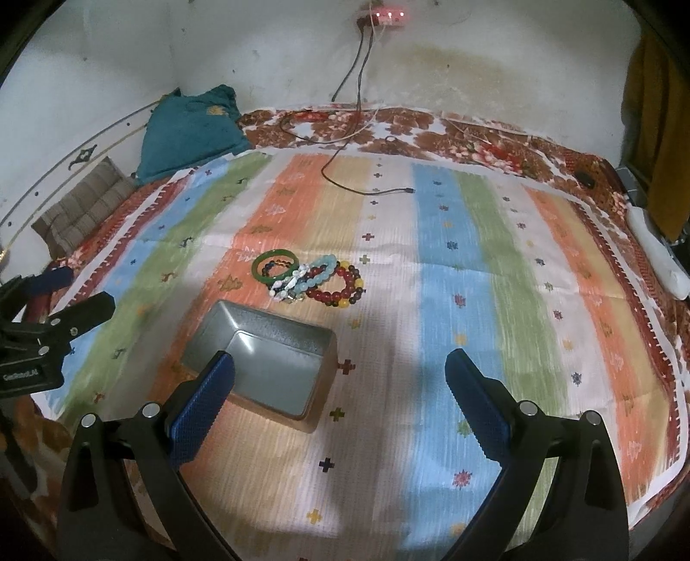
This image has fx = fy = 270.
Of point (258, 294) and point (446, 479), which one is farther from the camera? I'd go with point (258, 294).
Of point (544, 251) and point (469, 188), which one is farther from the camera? I'd go with point (469, 188).
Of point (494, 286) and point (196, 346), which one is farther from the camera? I'd go with point (494, 286).
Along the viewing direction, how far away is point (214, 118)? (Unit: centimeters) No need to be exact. About 74 cm.
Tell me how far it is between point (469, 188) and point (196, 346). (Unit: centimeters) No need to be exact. About 63 cm, straight-line.
